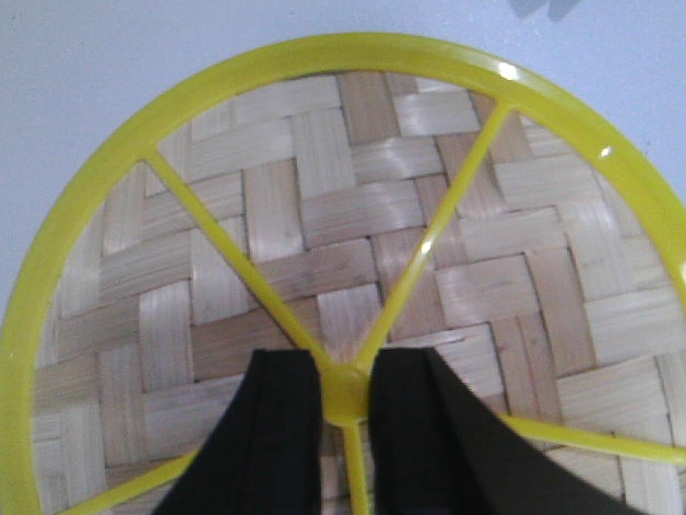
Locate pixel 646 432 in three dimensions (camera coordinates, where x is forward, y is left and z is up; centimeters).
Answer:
(13.9, -7.7, -4.4)

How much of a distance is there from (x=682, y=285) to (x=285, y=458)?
125 mm

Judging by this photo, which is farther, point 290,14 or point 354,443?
point 290,14

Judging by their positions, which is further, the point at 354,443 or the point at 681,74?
the point at 681,74

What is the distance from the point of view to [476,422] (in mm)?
85

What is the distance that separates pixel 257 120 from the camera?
162 mm

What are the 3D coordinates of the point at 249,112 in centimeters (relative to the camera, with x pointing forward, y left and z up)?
(16.3, 2.9, 4.4)

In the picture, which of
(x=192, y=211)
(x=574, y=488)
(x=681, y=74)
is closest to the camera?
(x=574, y=488)

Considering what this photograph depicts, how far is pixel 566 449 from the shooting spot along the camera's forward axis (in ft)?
0.450

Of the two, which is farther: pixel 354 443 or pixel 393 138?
pixel 393 138

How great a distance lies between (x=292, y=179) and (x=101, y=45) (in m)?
0.251

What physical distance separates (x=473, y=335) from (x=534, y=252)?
0.029 metres

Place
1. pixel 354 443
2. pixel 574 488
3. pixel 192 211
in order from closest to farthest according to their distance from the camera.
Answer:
pixel 574 488 < pixel 354 443 < pixel 192 211

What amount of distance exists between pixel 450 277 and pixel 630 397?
5.5cm

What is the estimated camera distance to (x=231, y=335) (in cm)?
14.2

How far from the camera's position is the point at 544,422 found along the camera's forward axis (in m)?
0.138

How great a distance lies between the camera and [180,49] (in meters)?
0.333

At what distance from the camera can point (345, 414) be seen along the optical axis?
0.419 ft

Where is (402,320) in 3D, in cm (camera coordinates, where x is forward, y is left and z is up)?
(14.1, -1.6, -1.6)

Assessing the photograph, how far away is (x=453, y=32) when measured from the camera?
33.2 cm

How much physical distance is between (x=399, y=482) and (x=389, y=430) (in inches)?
0.44

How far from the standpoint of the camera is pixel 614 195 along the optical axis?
0.510 feet

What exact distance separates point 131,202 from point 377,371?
9.4 cm
